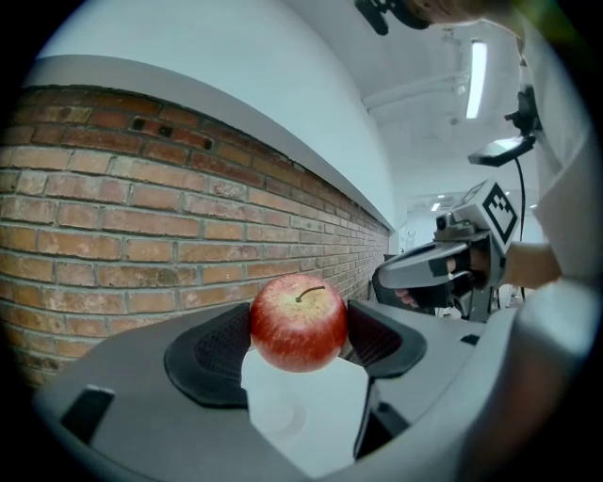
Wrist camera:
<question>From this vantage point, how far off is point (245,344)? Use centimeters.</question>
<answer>7.4 cm</answer>
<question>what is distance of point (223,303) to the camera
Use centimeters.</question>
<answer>33.8 cm</answer>
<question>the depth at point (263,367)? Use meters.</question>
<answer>0.317 m</answer>
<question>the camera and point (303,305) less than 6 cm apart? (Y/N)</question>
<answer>N</answer>
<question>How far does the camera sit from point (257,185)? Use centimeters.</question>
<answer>42.6 cm</answer>
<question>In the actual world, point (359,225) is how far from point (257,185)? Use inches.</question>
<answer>37.3 in</answer>
